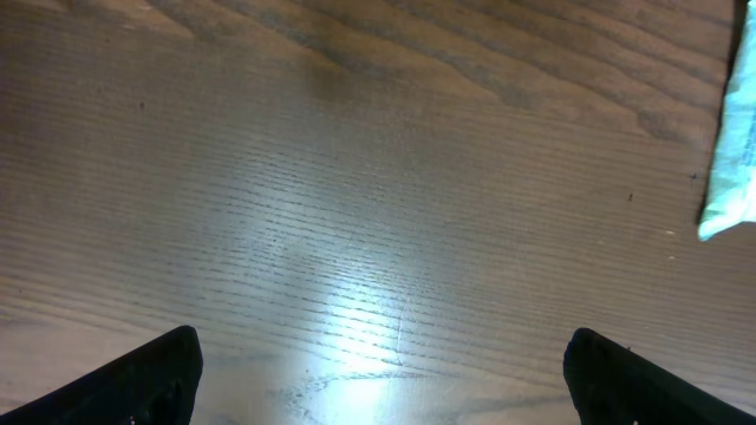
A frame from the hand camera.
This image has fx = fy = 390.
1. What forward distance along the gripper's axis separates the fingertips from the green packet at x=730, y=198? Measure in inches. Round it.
6 inches
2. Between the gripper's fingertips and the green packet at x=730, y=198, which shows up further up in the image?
The green packet at x=730, y=198
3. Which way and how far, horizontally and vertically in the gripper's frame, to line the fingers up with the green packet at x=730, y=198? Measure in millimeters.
Right: 221 millimeters and down: 25 millimeters
